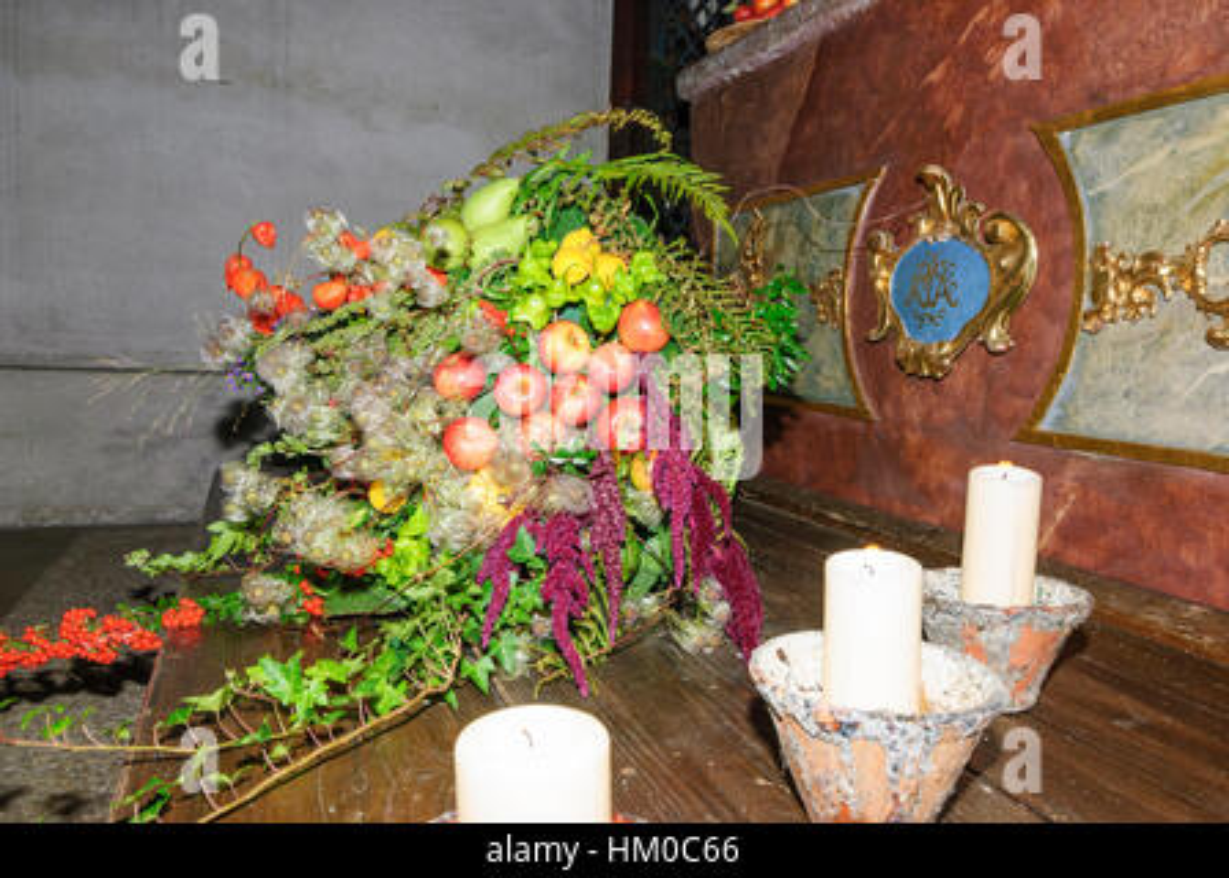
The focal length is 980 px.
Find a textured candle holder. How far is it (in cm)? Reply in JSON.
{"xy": [873, 739], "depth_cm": 55.2}
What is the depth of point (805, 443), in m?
1.852
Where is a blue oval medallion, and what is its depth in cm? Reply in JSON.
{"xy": [939, 289], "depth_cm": 147.0}
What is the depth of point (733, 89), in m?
2.082
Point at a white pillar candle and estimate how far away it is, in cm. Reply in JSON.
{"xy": [873, 632], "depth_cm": 56.7}
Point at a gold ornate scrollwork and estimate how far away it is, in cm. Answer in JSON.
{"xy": [986, 242], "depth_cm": 139.3}
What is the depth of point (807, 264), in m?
1.786
